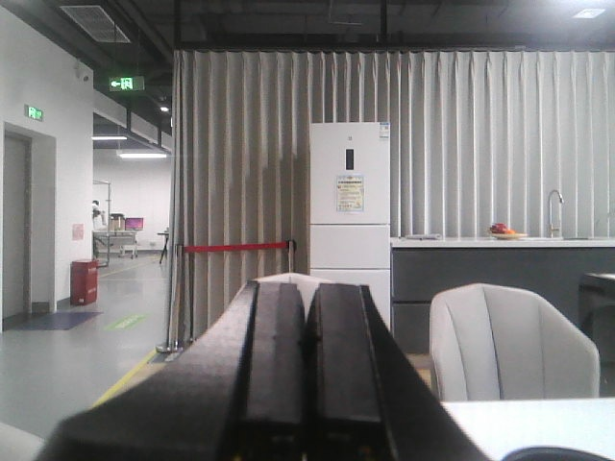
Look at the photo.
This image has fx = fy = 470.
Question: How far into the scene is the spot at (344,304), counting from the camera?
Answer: 10.2 centimeters

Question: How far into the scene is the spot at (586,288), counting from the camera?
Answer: 235.7 centimeters

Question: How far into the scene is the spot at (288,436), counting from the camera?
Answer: 7.1 centimeters

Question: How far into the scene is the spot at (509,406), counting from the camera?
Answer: 95.2 centimeters

